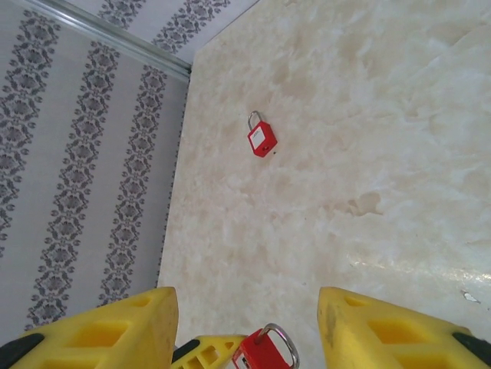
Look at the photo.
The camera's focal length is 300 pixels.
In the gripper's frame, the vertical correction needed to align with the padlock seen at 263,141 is 7.0 cm down.
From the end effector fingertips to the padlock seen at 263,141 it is 40.1 cm.
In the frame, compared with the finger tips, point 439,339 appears lower.
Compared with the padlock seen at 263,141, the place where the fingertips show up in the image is lower.
